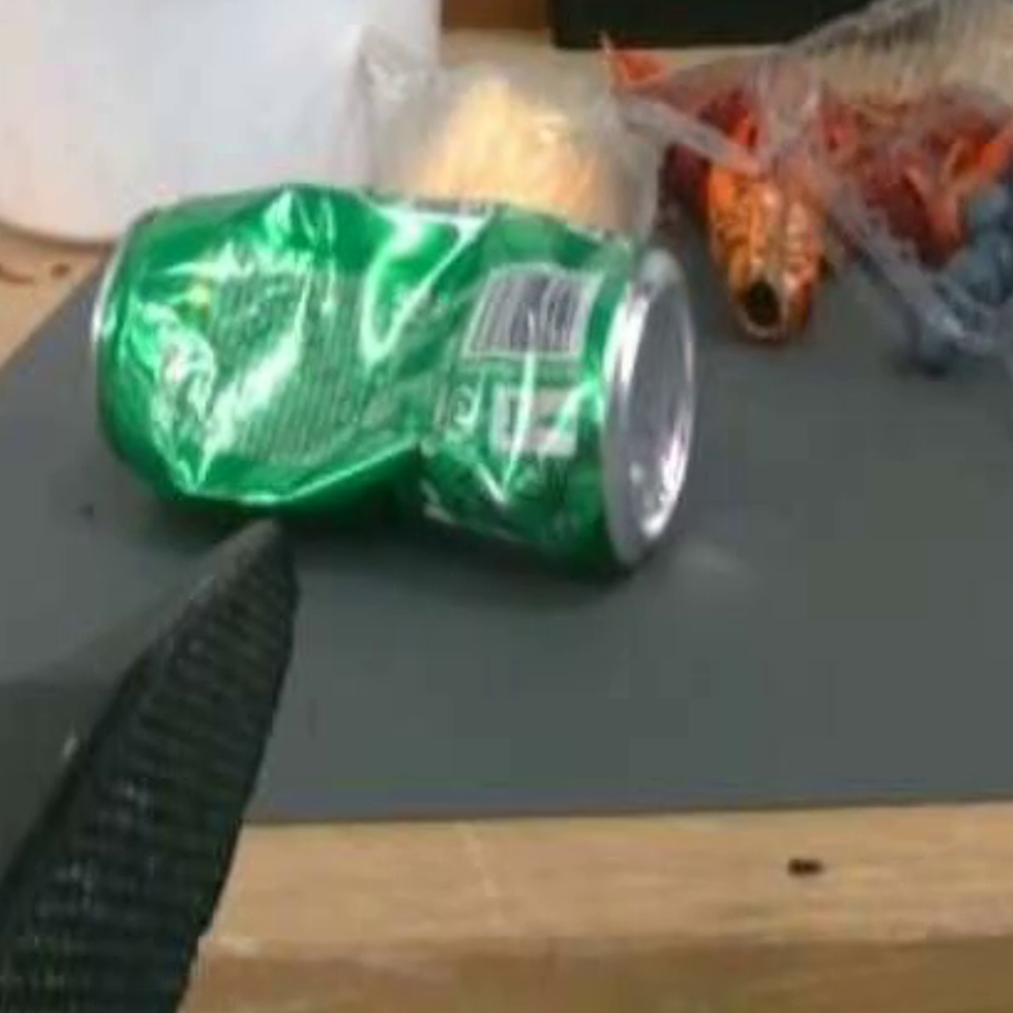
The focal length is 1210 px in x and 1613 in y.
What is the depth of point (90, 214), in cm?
44.4
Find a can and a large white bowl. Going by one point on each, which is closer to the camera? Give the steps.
Can: pixel (313, 347), depth: about 29.1 cm
Large white bowl: pixel (139, 21), depth: about 41.1 cm
Comparison: 29.1 < 41.1
Answer: can
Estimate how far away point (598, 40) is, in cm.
69.4
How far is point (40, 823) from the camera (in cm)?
7.8
